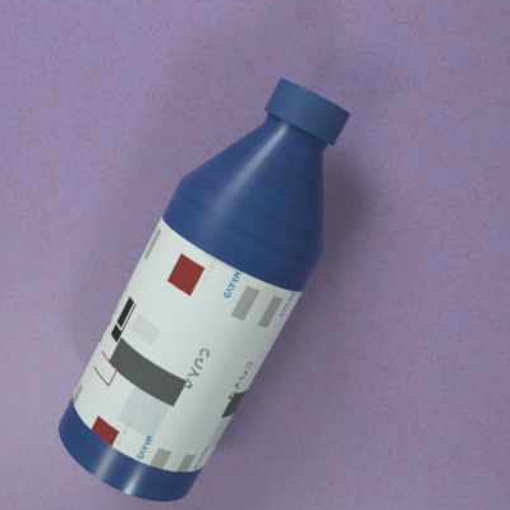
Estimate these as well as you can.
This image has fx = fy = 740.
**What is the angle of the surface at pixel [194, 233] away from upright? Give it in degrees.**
65

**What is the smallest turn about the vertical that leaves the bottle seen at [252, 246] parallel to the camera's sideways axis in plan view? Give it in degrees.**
62

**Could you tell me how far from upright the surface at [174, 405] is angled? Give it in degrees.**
71

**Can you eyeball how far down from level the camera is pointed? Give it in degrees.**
81

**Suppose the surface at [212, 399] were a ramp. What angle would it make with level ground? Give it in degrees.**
43

